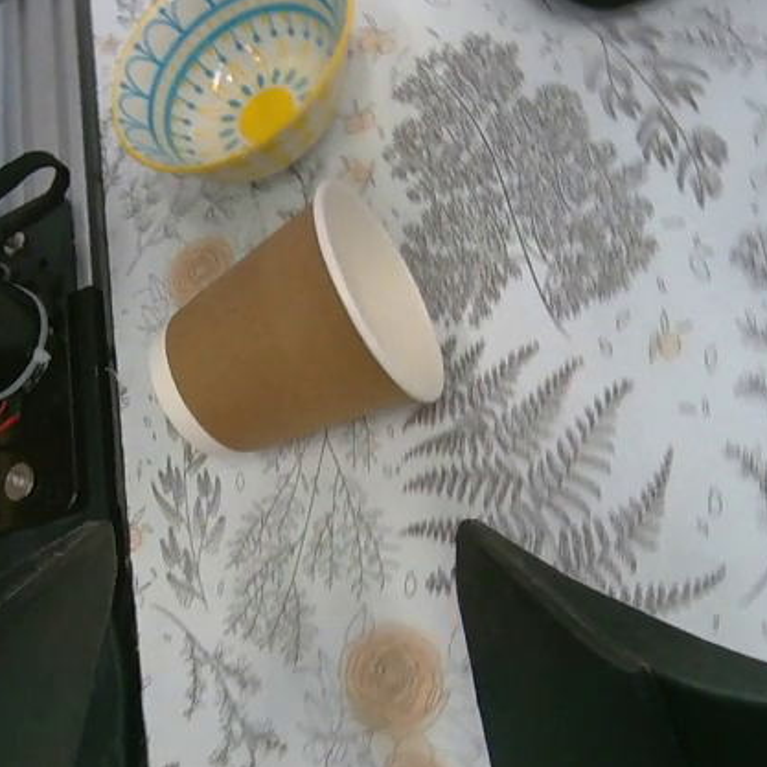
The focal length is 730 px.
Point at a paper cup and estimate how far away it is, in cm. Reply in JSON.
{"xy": [311, 337], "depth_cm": 24.2}
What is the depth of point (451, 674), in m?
0.26
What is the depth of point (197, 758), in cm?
29.9
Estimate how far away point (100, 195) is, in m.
0.41
